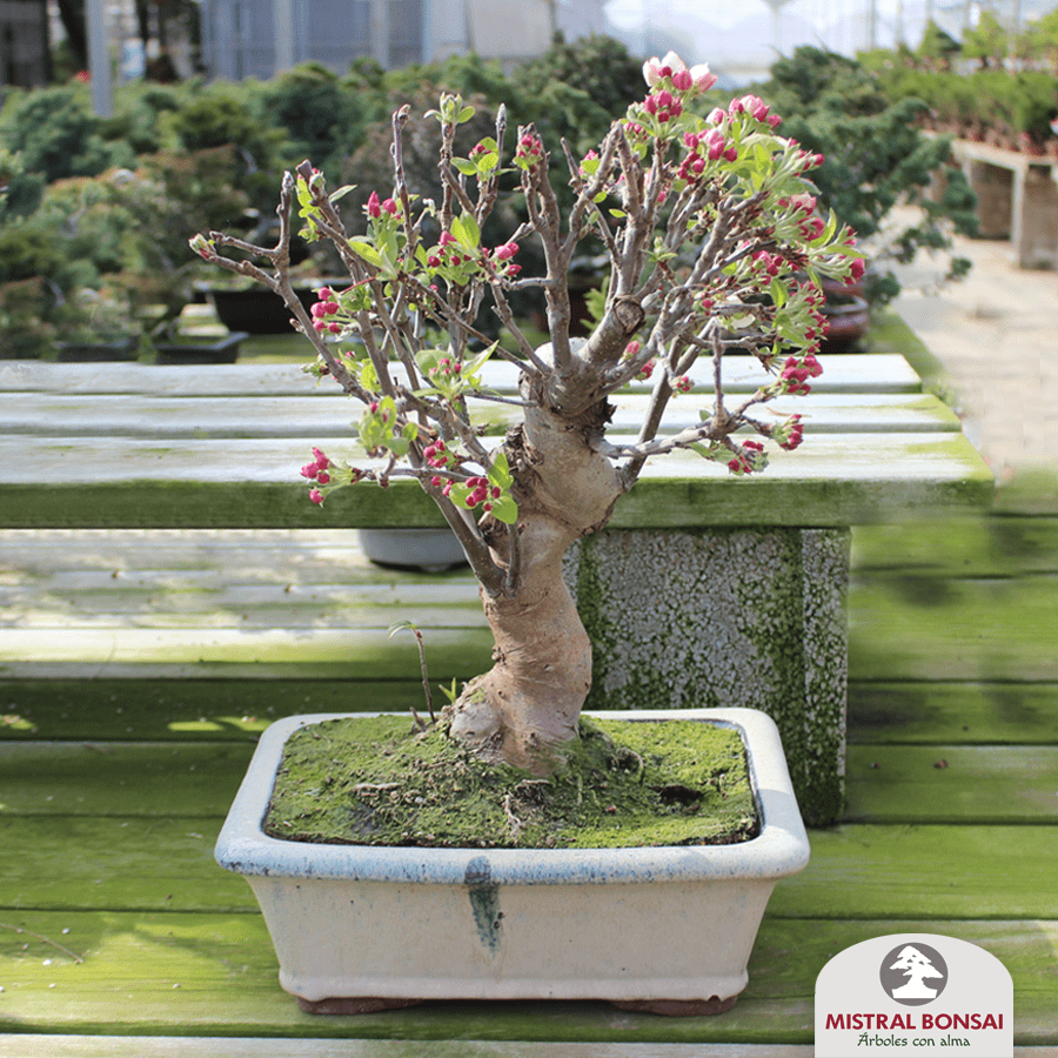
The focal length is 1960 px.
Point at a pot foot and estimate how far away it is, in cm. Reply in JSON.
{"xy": [353, 1004], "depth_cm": 107.3}
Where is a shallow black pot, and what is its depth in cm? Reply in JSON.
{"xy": [258, 309], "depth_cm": 295.4}
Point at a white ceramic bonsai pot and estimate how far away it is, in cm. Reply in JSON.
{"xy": [517, 902], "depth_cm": 102.4}
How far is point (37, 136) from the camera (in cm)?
326.9
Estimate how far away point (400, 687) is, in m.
1.504
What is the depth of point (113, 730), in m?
1.437
